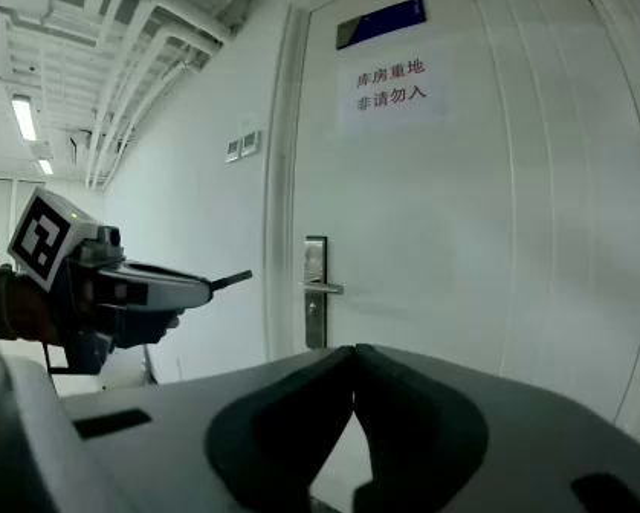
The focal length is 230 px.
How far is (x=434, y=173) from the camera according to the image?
0.430m

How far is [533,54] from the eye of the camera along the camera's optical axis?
0.825 ft

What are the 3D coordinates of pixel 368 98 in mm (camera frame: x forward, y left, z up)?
(507, -116, 410)

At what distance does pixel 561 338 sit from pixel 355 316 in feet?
1.525

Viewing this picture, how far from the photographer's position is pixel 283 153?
0.686 m

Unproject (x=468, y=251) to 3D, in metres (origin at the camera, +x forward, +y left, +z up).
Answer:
(0.401, -0.295, 0.007)

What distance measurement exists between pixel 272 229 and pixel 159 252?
1.216m

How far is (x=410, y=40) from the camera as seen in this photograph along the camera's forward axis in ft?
1.375

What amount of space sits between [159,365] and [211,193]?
1.725 metres

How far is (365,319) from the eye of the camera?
55.8 cm

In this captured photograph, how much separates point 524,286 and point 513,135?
30.5cm

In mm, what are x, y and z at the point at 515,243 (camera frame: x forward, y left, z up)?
(342, -368, 19)

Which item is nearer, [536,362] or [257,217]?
[536,362]

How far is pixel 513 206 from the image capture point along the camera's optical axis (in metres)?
0.338

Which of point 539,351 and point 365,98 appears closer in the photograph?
point 539,351

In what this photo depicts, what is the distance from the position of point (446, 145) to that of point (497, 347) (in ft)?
1.445

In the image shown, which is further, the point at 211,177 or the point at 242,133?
the point at 211,177

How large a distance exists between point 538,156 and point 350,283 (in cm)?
50.9

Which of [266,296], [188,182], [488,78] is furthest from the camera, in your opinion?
[188,182]

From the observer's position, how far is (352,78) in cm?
53.2

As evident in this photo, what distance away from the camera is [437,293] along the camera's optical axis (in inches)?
17.56

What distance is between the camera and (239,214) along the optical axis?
84.6cm

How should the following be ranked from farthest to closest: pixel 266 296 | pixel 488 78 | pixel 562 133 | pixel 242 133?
pixel 242 133 → pixel 266 296 → pixel 488 78 → pixel 562 133
